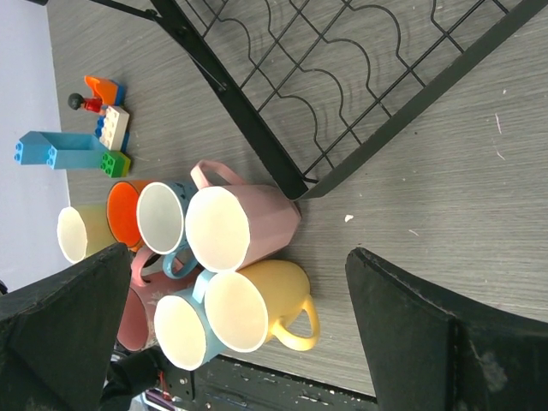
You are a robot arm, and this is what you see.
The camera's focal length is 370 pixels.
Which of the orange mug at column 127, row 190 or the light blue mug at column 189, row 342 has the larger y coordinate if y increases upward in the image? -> The orange mug.
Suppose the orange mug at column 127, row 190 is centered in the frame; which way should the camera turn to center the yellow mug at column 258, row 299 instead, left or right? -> Right.
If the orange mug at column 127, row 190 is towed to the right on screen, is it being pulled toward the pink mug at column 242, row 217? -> Yes.
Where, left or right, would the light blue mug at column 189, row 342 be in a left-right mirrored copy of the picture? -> Right.
